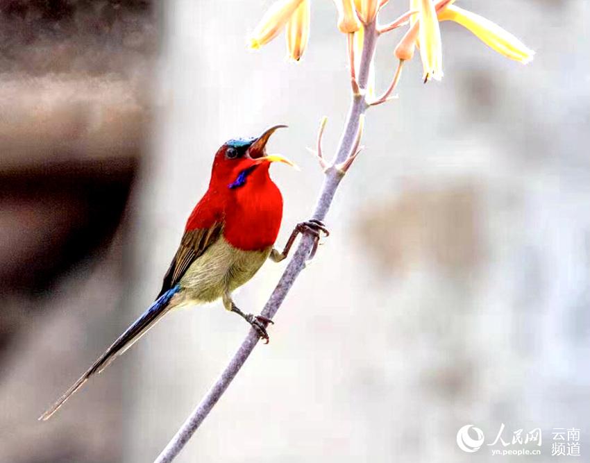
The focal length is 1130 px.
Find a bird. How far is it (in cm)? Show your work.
Position in the image: (218, 245)
Opposite edges: (45, 420), (284, 126)
Span in pixels = sqrt((284 - 45)^2 + (420 - 126)^2) = 379 px
Real span ≈ 13.5 cm
Depth = focal length * real span / span in pixels = 1130 * 13.5 / 379 = 40.3 cm
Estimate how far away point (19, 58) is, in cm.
60.6
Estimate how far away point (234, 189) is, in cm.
39.5
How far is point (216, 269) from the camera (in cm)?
43.1
